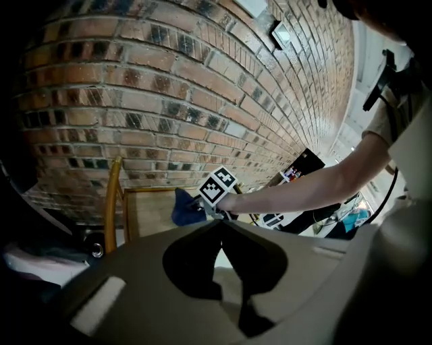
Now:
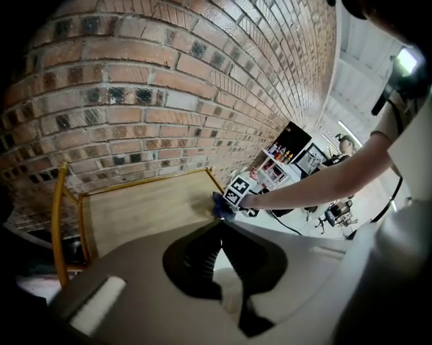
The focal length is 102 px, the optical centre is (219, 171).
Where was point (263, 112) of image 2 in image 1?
[287, 141]
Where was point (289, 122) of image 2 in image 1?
[306, 149]
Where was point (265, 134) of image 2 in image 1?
[284, 158]
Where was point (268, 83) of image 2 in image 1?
[295, 119]
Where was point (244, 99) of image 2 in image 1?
[275, 131]
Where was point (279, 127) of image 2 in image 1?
[296, 153]
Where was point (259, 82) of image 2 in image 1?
[289, 118]
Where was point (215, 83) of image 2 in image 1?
[260, 119]
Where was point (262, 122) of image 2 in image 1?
[284, 149]
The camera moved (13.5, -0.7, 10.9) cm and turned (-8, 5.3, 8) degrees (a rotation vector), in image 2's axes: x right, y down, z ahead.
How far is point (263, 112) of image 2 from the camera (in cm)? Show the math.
Match in image 1: (287, 141)
Lens distortion: too large to triangulate
Estimated depth ≈ 63.7 cm
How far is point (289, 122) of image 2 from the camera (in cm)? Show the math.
Match in image 1: (306, 149)
Lens distortion: too large to triangulate
Estimated depth ≈ 109.8 cm
